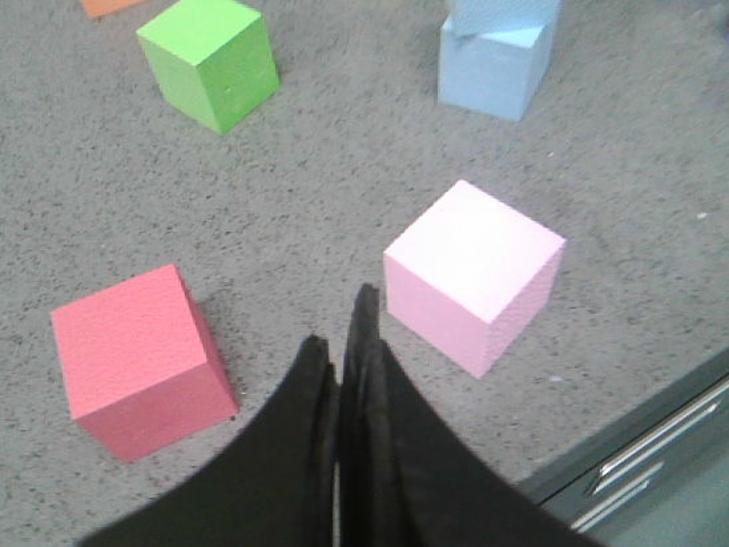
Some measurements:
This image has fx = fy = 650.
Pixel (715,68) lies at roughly 17.5 inches from the camera.
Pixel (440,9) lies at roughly 19.9 inches from the camera.
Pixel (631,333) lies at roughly 13.6 inches from the camera.
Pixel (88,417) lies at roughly 11.0 inches from the camera.
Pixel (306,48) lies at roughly 19.4 inches from the camera.
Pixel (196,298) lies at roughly 14.8 inches from the camera.
